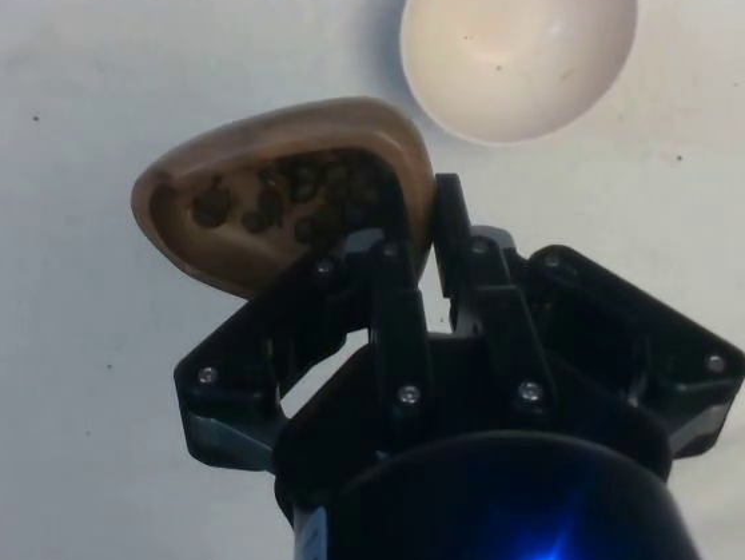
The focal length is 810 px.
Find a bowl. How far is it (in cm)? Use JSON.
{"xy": [518, 59], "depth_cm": 46.4}
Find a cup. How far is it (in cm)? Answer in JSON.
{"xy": [278, 193], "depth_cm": 21.1}
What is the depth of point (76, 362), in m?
0.595
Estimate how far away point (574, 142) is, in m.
0.496
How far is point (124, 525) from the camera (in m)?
0.685
